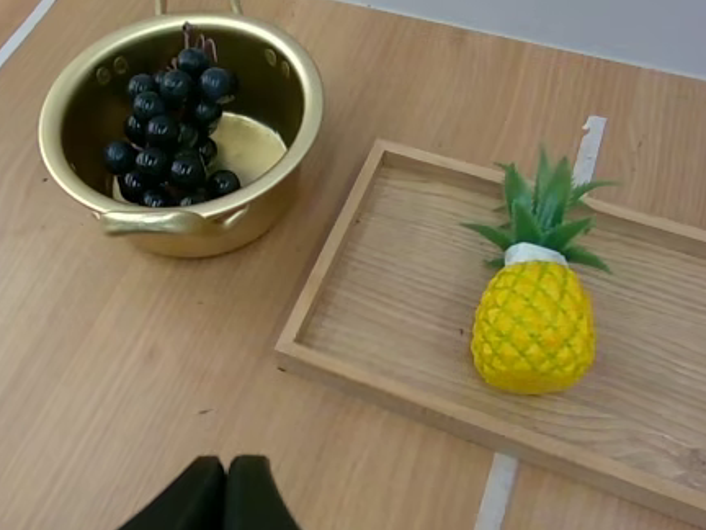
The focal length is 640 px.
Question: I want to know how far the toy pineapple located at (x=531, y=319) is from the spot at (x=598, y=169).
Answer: 174 millimetres

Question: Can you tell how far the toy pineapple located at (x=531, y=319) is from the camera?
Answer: 299 millimetres

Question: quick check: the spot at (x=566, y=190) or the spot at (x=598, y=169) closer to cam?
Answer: The spot at (x=566, y=190)

